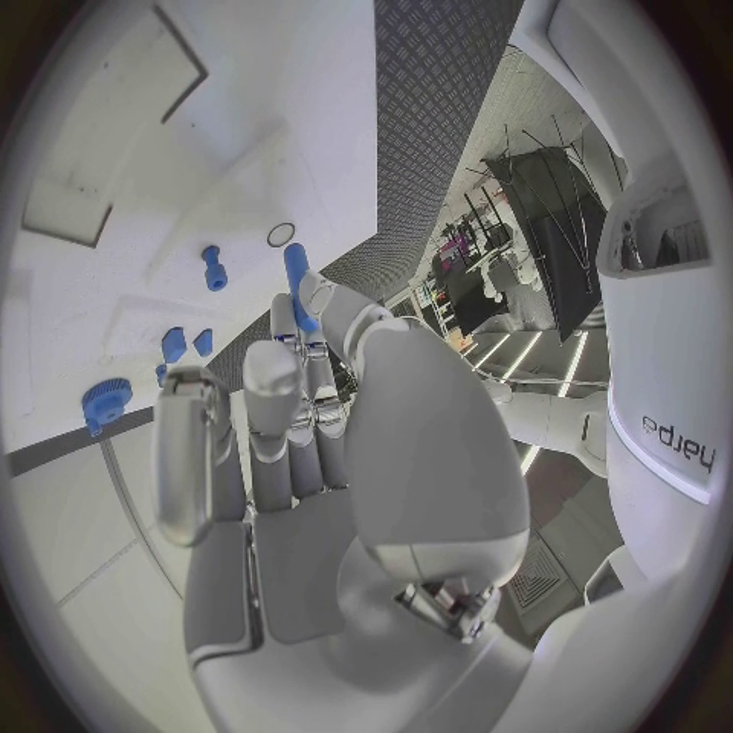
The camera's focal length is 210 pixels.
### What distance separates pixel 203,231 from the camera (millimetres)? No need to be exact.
89 mm

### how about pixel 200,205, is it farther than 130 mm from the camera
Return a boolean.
False

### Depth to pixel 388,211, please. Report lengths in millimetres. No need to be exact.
201 mm

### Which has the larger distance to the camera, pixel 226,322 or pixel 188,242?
Pixel 226,322

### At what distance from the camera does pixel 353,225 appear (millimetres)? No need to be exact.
186 mm

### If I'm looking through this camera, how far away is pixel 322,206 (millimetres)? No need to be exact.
138 mm

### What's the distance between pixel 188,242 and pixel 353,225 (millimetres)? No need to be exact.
146 mm

